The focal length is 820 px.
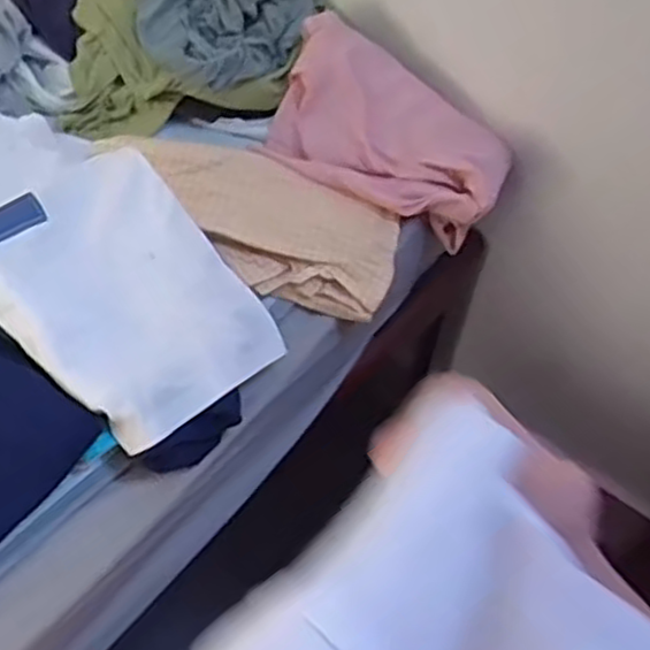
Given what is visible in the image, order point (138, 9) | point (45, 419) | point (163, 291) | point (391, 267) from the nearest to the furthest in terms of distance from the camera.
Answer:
point (45, 419), point (163, 291), point (391, 267), point (138, 9)

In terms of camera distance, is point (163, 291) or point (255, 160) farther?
point (255, 160)

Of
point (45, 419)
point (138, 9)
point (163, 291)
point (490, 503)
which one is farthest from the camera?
point (138, 9)

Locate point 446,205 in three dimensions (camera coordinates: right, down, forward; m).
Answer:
(0.124, -0.122, 0.838)

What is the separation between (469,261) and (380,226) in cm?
28.1

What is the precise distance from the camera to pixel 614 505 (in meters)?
1.212

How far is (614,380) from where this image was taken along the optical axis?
3.991ft

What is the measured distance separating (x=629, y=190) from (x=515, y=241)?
0.759ft

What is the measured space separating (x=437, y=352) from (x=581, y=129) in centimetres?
39.6

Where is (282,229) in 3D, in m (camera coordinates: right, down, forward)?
(-0.042, -0.094, 0.807)

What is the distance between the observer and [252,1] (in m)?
0.934

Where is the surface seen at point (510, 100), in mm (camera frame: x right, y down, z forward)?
(212, -256, 943)

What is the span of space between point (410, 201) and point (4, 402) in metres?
0.443

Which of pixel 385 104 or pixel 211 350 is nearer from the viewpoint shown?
pixel 211 350

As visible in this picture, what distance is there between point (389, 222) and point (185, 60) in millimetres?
272

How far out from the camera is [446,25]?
36.23 inches

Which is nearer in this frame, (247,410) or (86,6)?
(247,410)

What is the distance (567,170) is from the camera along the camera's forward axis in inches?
38.38

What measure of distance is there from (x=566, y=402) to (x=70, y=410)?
2.955 feet

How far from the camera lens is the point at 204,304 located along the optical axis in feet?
2.231

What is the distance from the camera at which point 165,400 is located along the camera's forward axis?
0.633 metres

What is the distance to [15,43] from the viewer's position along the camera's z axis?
0.869 m

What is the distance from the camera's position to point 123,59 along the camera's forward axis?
2.980 feet
